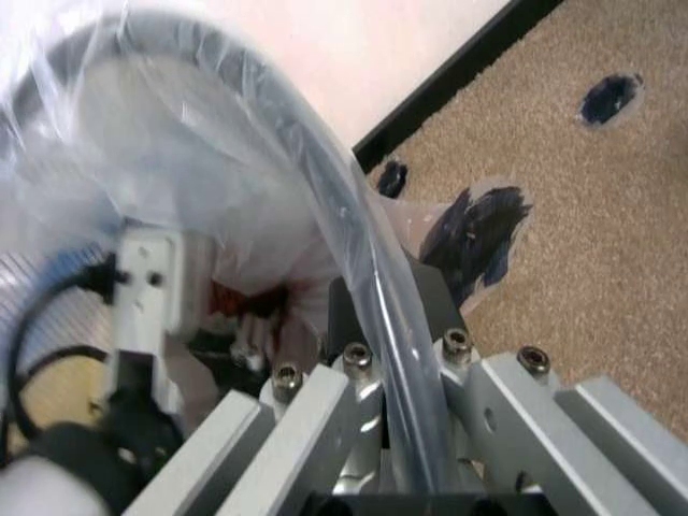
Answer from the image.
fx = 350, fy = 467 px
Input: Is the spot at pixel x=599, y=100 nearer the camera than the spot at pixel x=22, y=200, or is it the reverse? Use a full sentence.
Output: Of the spot at pixel x=599, y=100 and the spot at pixel x=22, y=200, the shallower in depth is the spot at pixel x=22, y=200.
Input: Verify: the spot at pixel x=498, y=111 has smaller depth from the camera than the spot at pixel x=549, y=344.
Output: No
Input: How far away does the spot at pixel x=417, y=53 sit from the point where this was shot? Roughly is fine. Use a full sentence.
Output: As far as I can tell, the spot at pixel x=417, y=53 is 466 mm from the camera.
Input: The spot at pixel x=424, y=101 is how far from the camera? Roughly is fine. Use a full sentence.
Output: The spot at pixel x=424, y=101 lies at roughly 512 mm from the camera.
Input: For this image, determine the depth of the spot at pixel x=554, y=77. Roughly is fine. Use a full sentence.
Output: The camera is separated from the spot at pixel x=554, y=77 by 447 mm.
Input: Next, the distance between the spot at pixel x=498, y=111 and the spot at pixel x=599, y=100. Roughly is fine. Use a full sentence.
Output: The spot at pixel x=498, y=111 and the spot at pixel x=599, y=100 are 114 mm apart.
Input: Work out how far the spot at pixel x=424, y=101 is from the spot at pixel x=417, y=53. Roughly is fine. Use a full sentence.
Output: The distance from the spot at pixel x=424, y=101 to the spot at pixel x=417, y=53 is 60 mm.
